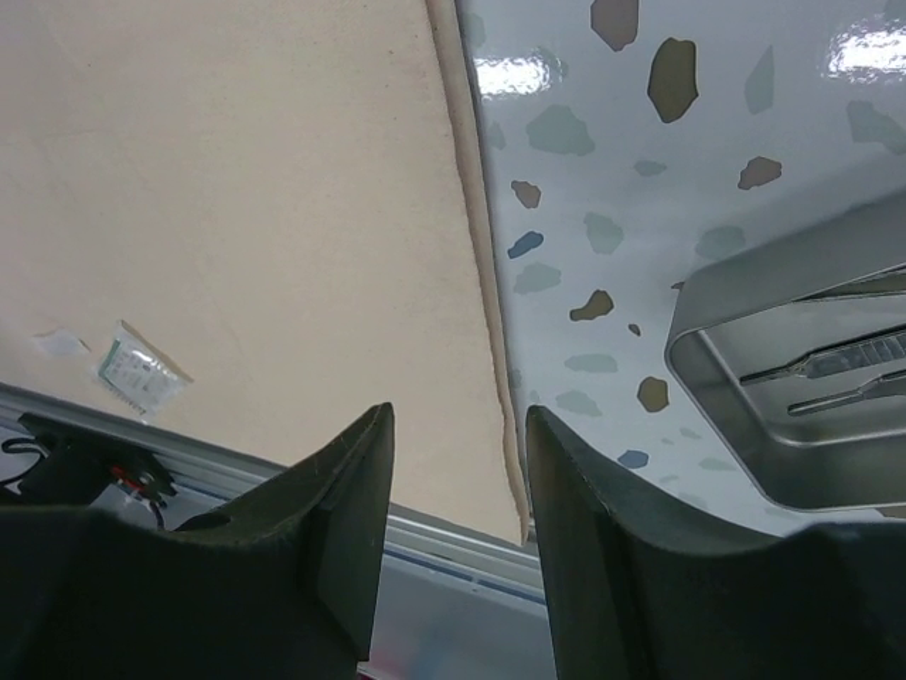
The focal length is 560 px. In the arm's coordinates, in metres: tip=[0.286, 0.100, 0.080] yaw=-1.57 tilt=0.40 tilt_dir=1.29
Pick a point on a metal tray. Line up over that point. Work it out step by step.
Metal tray: at (828, 473)
Spot straight below the gripper: (538, 267)
Gap right in the picture ~ 0.113 m
Gap up in the picture ~ -0.047 m
Picture right, in the arm's axes = (cos(yaw), sin(yaw)) = (cos(-1.57), sin(-1.57)) = (0.001, -1.000)
Picture up, in the arm's axes = (-sin(yaw), cos(yaw)) = (1.000, 0.001)
Move = gap right * picture right + gap up * picture up = 0.113 * (0.001, -1.000) + (-0.047) * (1.000, 0.001) = (-0.047, -0.113) m
Goal = tip + move = (0.286, 0.100) + (-0.047, -0.113) = (0.239, -0.013) m
Length of the move = sqrt((-0.047)**2 + (-0.113)**2) = 0.122 m
Lined up already (within 0.02 m)? 0.122 >= 0.02, so no
